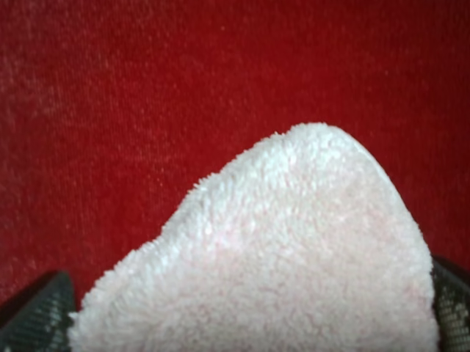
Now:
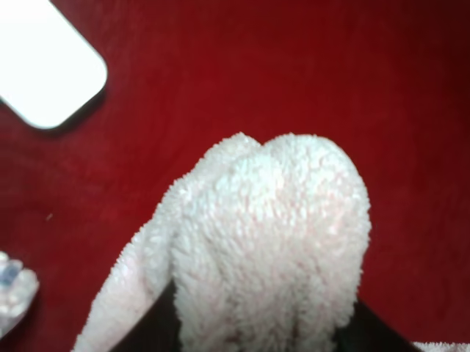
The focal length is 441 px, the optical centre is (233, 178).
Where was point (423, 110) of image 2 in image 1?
out of view
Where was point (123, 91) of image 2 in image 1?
out of view
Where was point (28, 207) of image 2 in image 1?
out of view
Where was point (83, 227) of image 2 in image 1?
out of view
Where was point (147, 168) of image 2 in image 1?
out of view
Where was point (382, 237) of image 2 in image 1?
out of view
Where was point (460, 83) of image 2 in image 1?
out of view
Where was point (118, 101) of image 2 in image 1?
out of view
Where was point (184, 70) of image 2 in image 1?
out of view
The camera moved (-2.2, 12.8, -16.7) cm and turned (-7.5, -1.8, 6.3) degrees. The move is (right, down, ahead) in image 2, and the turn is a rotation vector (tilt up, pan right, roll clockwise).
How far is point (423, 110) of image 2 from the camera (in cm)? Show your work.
Same point in image 1: out of view, so can't triangulate
Depth by eye: about 35.7 cm
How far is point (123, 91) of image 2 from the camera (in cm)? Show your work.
Same point in image 1: out of view, so can't triangulate
Depth by eye: about 30.5 cm
